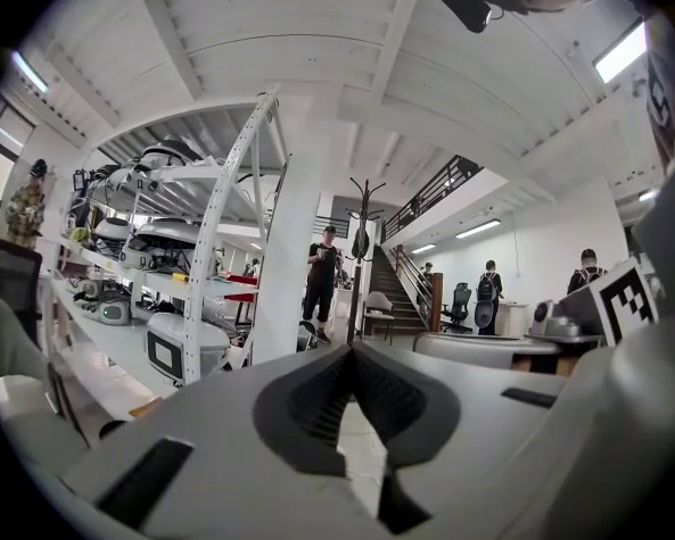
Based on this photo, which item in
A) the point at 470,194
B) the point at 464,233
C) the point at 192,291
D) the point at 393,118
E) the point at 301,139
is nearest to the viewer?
the point at 192,291

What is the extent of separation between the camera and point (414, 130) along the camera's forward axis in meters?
1.151

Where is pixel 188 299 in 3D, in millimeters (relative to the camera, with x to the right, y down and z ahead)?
(-439, 92, 416)

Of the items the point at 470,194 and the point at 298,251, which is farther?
the point at 470,194

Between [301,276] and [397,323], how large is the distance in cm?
281.2

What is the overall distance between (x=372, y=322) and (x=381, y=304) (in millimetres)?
364

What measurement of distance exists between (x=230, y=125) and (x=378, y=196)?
6538mm

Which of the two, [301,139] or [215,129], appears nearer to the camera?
[215,129]

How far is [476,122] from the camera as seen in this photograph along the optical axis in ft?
3.334

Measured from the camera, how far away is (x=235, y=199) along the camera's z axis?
0.670m

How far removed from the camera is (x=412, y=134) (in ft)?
3.902

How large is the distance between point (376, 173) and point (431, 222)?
12.156 feet

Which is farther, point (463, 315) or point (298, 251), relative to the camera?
point (463, 315)

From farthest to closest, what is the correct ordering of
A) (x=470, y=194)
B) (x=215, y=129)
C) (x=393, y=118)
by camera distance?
(x=470, y=194), (x=393, y=118), (x=215, y=129)

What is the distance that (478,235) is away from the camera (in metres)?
3.102

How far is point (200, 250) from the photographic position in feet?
1.427

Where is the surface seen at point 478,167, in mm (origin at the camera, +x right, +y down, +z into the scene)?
(2525, -1810, 2230)

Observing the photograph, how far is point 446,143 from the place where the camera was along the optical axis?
119.0 cm

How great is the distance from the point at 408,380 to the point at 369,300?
258.5cm

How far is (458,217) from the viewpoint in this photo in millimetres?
2870

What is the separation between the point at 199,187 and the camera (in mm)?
547

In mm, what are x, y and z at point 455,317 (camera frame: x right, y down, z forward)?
(2524, 1056, 3197)

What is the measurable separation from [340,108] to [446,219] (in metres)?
2.951
